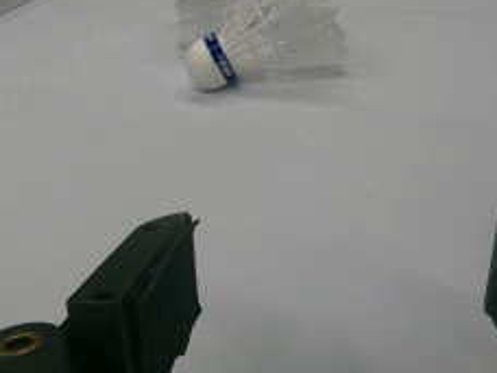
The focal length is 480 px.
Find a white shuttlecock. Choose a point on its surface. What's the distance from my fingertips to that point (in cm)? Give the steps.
Where the fingertips would meet: at (341, 260), depth ≈ 11.2 cm
White shuttlecock: at (280, 33), depth ≈ 22.7 cm
Ahead = object depth − fingertip depth = 22.7 − 11.2 = 11.5 cm
Right of the fingertips ≈ -2.0 cm
Down from the fingertips ≈ -10.2 cm
Total distance = √(ahead² + right² + down²) = √(11.5² + (-2.0)² + (-10.2)²) = 15.5 cm
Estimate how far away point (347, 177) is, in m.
0.191
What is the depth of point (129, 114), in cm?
24.3
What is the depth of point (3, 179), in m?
0.214
